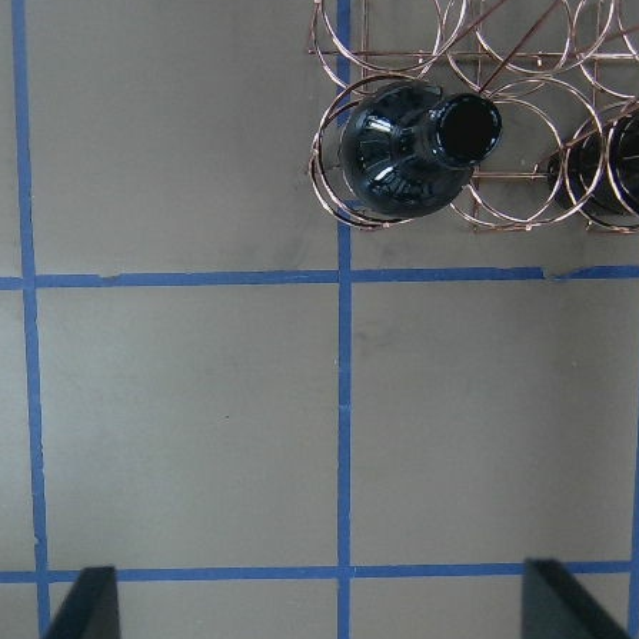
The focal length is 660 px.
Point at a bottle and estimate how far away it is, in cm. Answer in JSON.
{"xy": [408, 172], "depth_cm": 33.2}
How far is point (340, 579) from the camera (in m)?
0.54
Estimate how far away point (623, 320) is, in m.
0.52
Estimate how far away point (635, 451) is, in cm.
52.9
